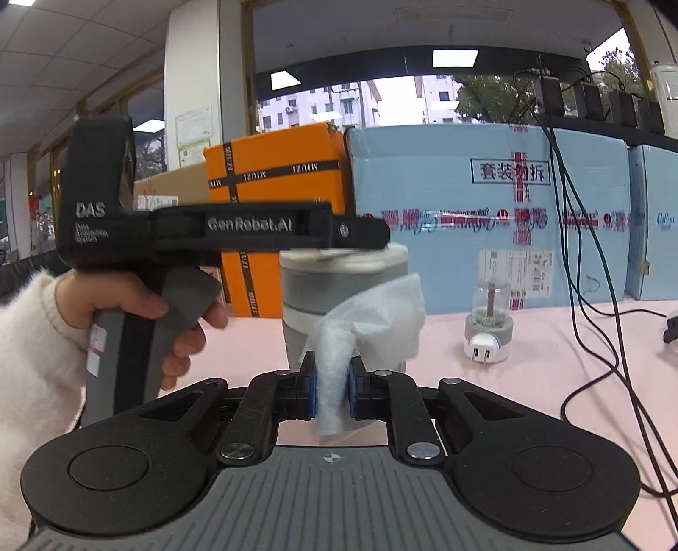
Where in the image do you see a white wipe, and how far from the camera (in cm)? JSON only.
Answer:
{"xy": [339, 339], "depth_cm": 12.3}

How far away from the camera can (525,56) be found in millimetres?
2593

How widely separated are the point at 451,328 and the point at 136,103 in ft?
13.047

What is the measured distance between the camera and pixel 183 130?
1.848 m

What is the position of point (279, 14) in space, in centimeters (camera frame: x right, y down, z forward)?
(-46.3, -248.5, 210.7)

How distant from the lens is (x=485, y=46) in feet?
8.985

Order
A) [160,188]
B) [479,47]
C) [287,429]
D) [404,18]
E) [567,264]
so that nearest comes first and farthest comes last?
[287,429]
[567,264]
[160,188]
[404,18]
[479,47]

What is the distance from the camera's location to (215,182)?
46.6 centimetres

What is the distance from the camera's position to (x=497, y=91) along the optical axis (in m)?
3.007

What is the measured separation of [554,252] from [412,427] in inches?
18.91

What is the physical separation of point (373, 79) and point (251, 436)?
13.636 ft

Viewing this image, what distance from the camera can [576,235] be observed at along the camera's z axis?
0.383 meters

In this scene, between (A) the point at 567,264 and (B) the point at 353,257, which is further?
(A) the point at 567,264

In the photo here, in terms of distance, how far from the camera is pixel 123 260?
0.134 metres

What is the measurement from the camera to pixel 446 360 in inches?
13.34

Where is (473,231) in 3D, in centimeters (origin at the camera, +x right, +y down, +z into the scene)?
(21.1, -7.6, 42.7)

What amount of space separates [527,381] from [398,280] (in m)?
0.225

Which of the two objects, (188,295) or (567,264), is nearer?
(188,295)
